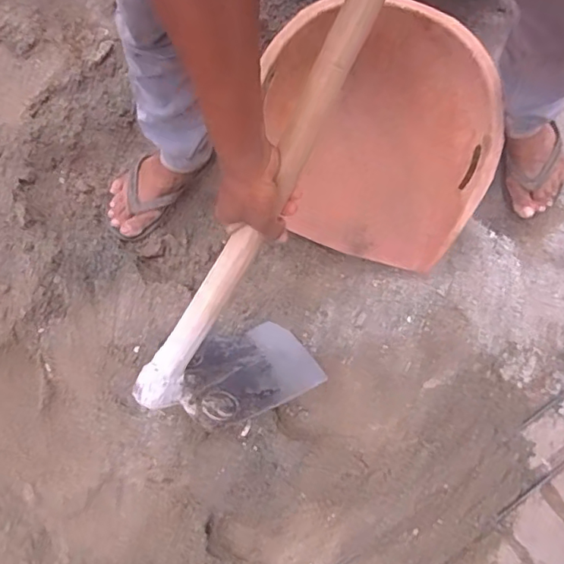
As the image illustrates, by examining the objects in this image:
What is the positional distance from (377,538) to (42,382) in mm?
576

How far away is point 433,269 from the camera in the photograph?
3.079 ft

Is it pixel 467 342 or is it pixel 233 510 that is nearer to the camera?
pixel 233 510

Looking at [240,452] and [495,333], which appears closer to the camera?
[240,452]

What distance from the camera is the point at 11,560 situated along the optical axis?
791 millimetres

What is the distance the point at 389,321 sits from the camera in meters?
0.933

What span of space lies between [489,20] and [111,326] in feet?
2.742

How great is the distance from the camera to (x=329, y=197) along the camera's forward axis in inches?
38.48

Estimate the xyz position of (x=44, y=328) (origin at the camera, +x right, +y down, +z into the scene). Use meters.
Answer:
(-0.373, 0.072, 0.827)

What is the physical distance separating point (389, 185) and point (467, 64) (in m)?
0.245

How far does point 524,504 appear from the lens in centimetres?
90.9

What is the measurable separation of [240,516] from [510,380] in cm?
50.3

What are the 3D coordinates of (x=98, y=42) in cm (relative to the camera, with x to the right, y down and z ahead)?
(-32.9, -42.8, 93.0)

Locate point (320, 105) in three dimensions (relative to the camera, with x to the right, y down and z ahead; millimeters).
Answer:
(38, -175, 534)

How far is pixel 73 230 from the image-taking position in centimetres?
85.6

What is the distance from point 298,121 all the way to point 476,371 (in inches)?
22.91

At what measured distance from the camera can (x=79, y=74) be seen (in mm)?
920

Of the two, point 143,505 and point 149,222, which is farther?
point 149,222

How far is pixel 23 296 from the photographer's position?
2.644 feet

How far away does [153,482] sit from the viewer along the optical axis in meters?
0.813

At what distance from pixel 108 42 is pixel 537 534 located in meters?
1.090
